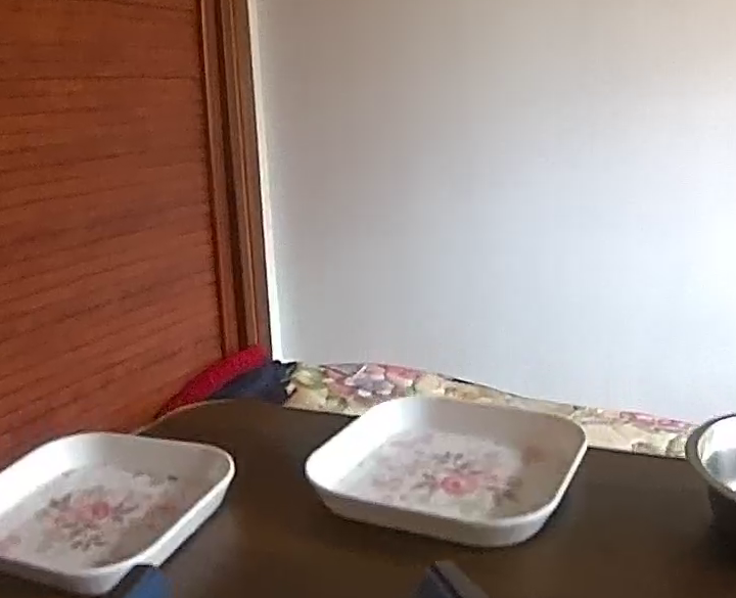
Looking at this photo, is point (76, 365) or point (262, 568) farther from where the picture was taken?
Point (76, 365).
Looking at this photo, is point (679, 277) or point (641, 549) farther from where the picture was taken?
Point (679, 277).
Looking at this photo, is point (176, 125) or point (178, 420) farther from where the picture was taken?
Point (176, 125).
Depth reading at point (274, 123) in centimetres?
236.9 cm.
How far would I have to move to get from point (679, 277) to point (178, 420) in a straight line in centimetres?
173.3 cm.
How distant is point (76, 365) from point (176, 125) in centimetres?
44.6 cm.
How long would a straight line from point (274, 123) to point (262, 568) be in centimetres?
215.2 cm.
